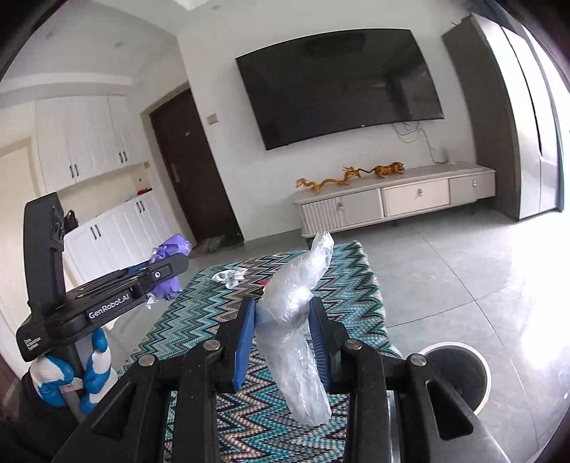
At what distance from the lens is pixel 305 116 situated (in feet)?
4.792

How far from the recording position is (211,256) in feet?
7.396

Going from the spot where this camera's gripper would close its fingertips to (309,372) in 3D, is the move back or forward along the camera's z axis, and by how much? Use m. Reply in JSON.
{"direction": "back", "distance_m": 0.025}

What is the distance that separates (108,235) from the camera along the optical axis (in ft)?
5.438

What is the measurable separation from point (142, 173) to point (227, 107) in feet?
5.163

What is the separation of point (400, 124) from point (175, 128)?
8.258 ft

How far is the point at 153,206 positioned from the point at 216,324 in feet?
8.070

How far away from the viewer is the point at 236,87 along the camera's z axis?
4.762 ft

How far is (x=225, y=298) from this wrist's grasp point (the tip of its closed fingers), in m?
0.475

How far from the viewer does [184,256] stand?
195 millimetres

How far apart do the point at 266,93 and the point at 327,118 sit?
1.690 ft

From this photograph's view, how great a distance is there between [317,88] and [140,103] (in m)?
2.215

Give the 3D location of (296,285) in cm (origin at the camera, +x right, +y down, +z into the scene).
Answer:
(0.8, 2.1, 12.2)

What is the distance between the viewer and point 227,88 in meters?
1.464

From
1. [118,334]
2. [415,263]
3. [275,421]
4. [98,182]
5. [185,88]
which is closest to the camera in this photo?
[275,421]

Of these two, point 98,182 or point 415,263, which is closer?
point 415,263

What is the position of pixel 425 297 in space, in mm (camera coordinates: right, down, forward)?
(711, 245, 893)

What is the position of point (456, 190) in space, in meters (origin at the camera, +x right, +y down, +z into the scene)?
(1.389, -0.456, 1.282)

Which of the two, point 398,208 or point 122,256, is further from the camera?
point 122,256

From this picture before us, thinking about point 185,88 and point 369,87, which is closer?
point 369,87

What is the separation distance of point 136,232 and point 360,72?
2.654 metres

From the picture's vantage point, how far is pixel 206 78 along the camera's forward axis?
142.9cm

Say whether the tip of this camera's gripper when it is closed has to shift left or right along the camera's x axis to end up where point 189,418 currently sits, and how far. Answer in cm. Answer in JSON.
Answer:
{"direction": "left", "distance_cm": 2.7}

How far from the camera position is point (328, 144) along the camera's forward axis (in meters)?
1.575

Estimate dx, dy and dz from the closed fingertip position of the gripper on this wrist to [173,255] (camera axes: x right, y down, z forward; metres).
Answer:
(-0.101, -0.029, 0.057)

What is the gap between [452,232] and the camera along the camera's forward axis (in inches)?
49.37

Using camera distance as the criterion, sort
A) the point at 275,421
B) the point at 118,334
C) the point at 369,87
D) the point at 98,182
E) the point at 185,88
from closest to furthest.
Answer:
the point at 275,421
the point at 369,87
the point at 118,334
the point at 98,182
the point at 185,88
